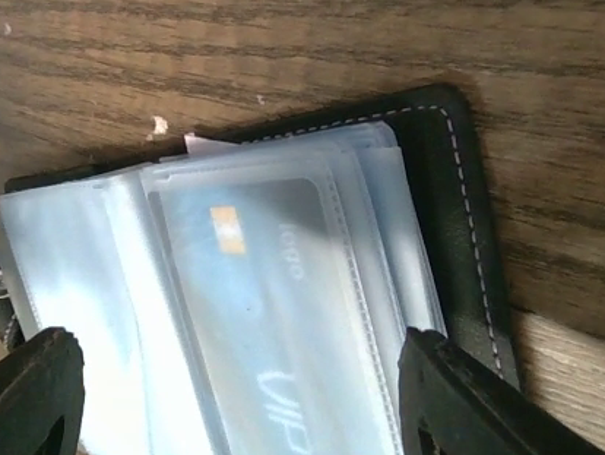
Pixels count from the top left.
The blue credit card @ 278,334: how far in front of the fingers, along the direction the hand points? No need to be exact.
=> 1 in.
